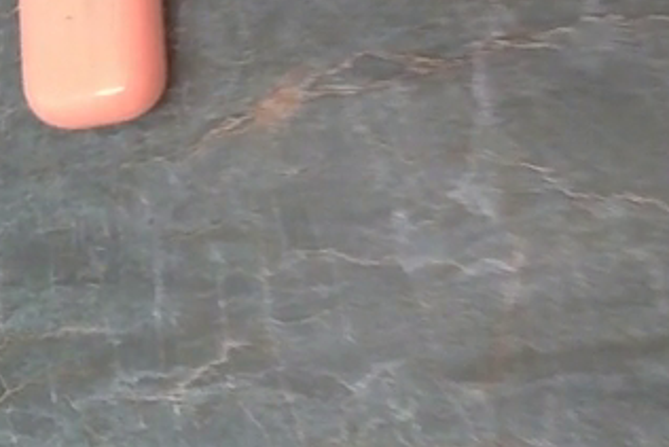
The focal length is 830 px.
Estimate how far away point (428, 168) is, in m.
0.234
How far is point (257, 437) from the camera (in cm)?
23.7
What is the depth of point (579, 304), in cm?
22.0
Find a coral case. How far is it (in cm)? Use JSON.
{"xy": [92, 24], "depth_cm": 24.2}
